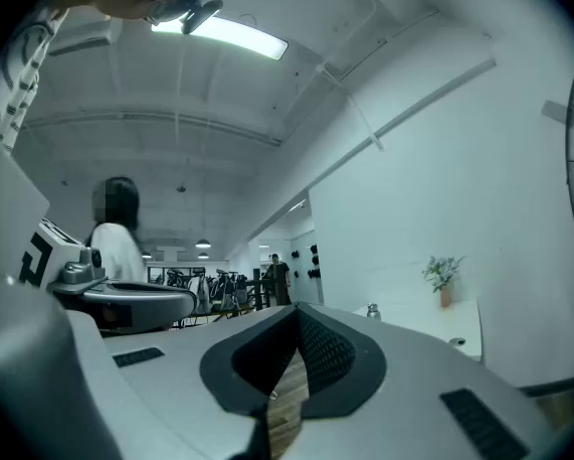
(1) Say the depth of the surface at (x=353, y=97). (in m) A rough figure will do.
Solution: 1.2 metres.
(2) Between the surface at (x=424, y=288) and the surface at (x=202, y=304), how far is it, in m? A rough figure will do.
Solution: 2.0 metres.
(3) Which object, the surface at (x=348, y=294) or the surface at (x=243, y=127), has more distance to the camera?
Solution: The surface at (x=243, y=127).
(4) Which is at a greater distance from the camera, the surface at (x=202, y=304) or the surface at (x=424, y=288)?
Solution: The surface at (x=202, y=304).
(5) How far away does the surface at (x=398, y=271) sit from the point where this was shot, in m? A rough figure will do.
Solution: 0.9 metres.
(6) Next, the distance between the surface at (x=353, y=97) and the surface at (x=243, y=127). (in m) A rough figure will do.
Solution: 1.7 metres.
